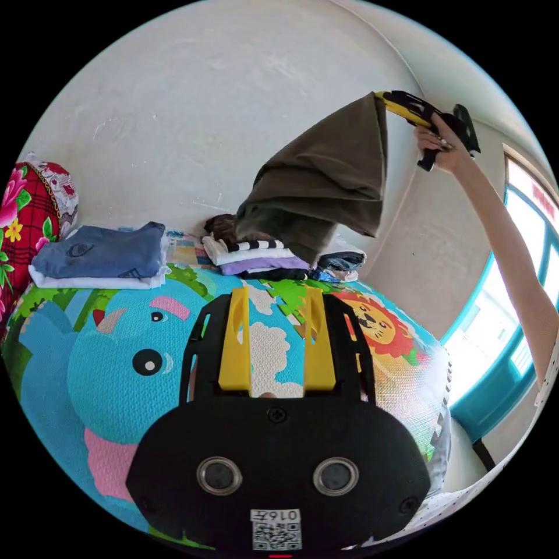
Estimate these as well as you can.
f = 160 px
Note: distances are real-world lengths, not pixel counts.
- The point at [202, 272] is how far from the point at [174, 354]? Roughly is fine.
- About 0.32 m.
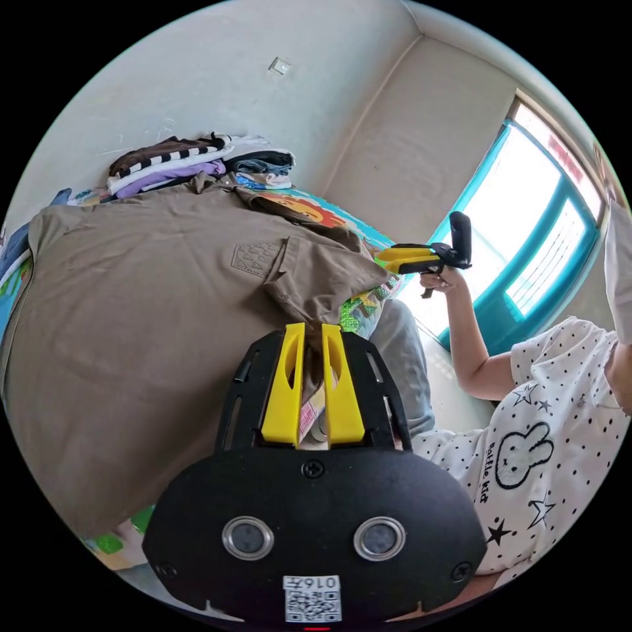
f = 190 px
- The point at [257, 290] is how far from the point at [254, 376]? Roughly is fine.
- About 0.19 m.
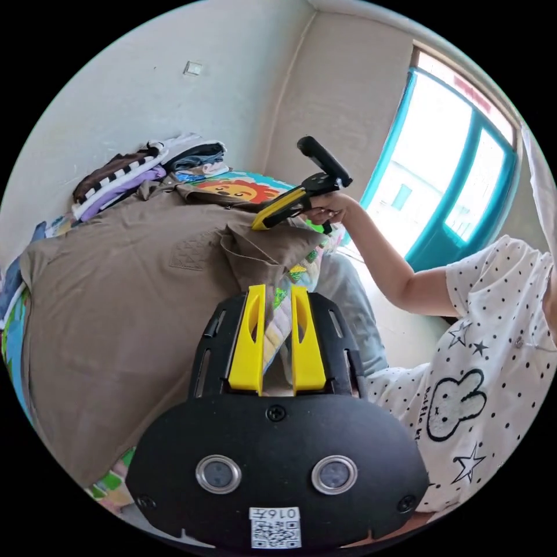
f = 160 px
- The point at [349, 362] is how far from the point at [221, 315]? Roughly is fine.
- About 0.07 m.
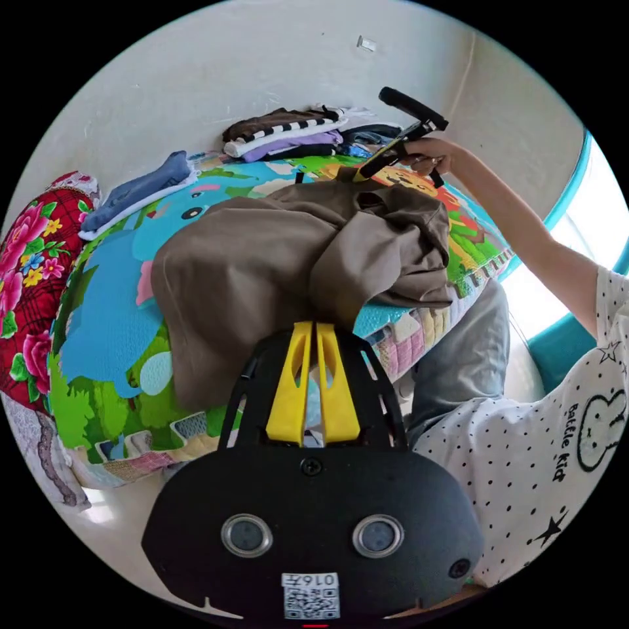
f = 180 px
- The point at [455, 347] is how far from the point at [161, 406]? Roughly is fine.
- About 0.66 m.
